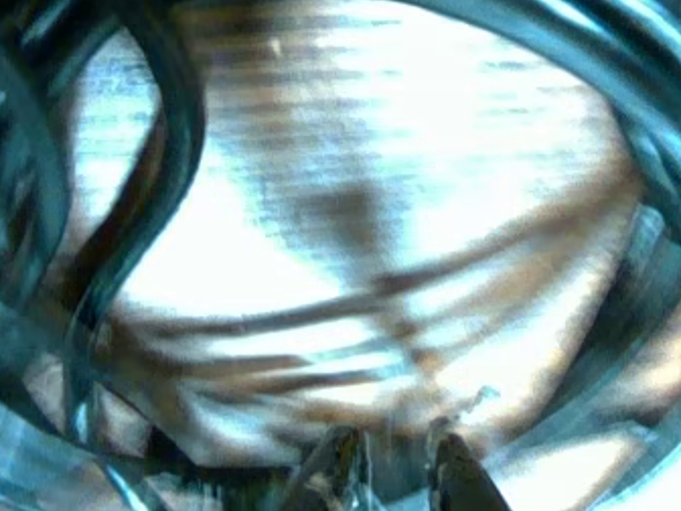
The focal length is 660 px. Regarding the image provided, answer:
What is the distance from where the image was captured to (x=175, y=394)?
0.117 m

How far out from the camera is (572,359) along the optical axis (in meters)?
0.126

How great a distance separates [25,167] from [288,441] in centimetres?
7.0

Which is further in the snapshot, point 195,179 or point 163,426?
point 163,426

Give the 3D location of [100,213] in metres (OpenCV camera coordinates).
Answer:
(-0.031, -0.006, 0.089)

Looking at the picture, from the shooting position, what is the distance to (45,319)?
0.331ft

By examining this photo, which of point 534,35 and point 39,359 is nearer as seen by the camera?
point 534,35

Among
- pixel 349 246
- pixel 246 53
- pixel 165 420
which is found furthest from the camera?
pixel 165 420

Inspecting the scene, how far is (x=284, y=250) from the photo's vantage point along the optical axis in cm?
9.9

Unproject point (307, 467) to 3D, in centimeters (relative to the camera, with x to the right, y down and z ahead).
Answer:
(-0.4, 2.5, 8.0)

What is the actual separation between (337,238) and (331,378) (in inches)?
1.31

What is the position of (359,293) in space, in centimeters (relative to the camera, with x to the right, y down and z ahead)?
(0.3, 0.6, 10.7)

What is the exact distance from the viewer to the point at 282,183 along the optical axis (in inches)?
3.53

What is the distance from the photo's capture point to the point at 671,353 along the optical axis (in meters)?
0.126

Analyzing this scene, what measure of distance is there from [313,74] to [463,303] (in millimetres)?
52

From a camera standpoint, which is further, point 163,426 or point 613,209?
point 163,426

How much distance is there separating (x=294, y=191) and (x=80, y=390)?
0.169 feet

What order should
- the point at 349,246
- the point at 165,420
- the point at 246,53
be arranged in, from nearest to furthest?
1. the point at 246,53
2. the point at 349,246
3. the point at 165,420

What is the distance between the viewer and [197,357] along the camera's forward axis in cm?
11.2

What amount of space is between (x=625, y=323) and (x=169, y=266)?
82mm

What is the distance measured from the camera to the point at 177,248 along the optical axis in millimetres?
95

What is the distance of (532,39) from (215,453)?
93mm

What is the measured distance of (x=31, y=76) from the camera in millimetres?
75
